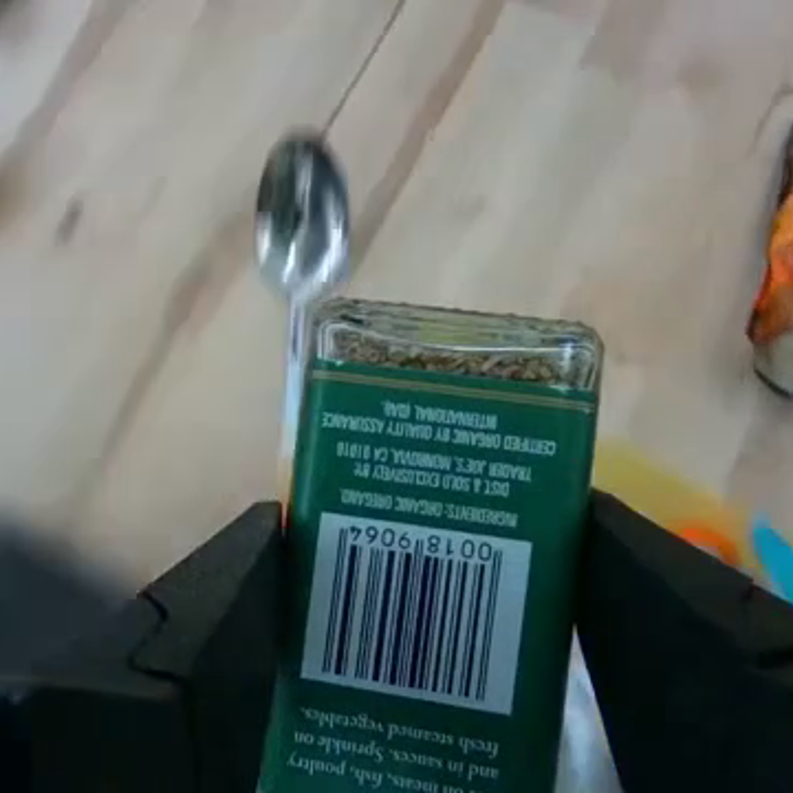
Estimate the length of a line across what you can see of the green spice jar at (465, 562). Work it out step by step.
True size ≈ 3.7 cm
Opposite edges: (291, 543), (573, 574)
Size in the image = √((573 − 291)² + (574 − 543)²) = 284 px
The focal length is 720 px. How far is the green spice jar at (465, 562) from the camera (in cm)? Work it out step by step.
Distance from the camera = focal length × true size ÷ size in the image = 720 × 3.7 ÷ 284 = 9.4 cm
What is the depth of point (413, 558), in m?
0.093
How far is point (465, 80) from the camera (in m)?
0.333
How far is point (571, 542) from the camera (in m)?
0.091
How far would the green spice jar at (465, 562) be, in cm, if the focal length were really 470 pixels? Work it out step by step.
Distance from the camera = focal length × true size ÷ size in the image = 470 × 3.7 ÷ 284 = 6.1 cm
